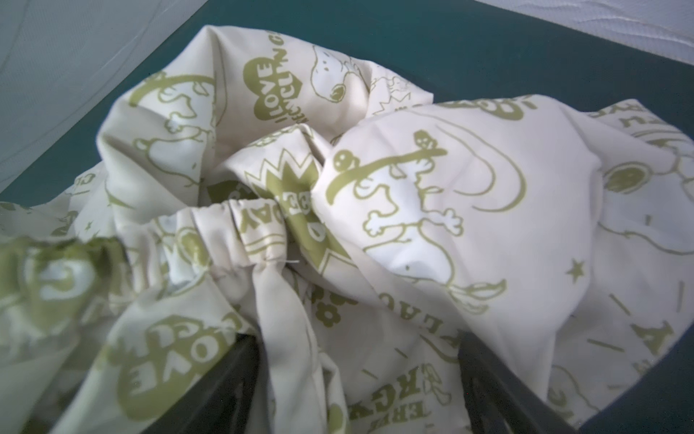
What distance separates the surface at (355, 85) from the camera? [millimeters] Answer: Looks like 139 mm.
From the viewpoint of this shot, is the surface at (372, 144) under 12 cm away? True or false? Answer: true
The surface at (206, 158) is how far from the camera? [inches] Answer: Close to 3.8 in.
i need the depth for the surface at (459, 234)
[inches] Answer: I'd say 2.7 in.
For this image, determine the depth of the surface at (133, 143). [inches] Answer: Close to 3.4 in.
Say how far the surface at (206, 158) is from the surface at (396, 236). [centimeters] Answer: Straight line: 8.0 cm.
